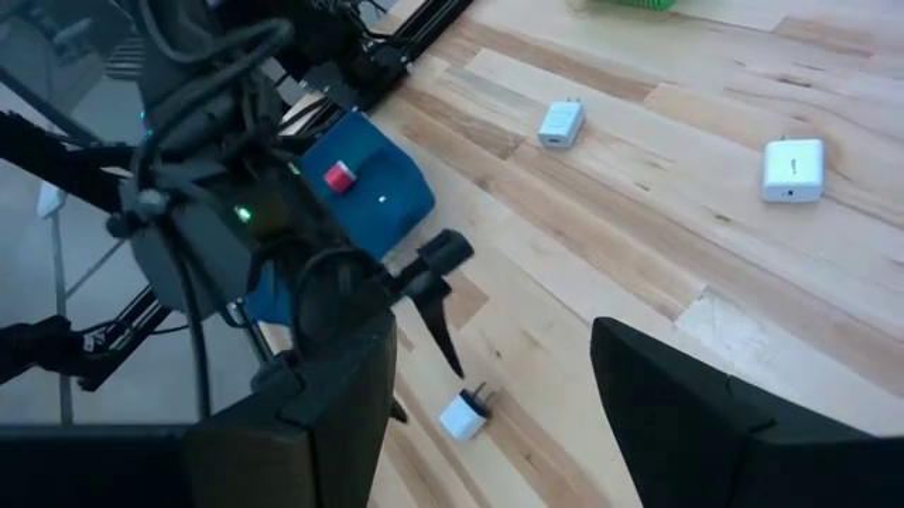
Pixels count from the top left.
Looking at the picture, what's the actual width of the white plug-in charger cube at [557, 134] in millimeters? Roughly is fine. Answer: I'd say 41 mm.
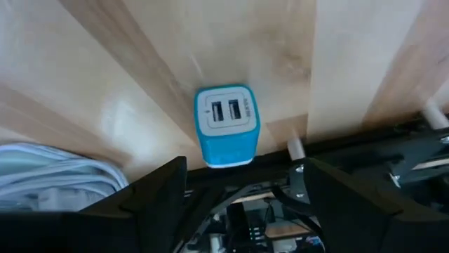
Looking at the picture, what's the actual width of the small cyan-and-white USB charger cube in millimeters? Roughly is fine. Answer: I'd say 33 mm.
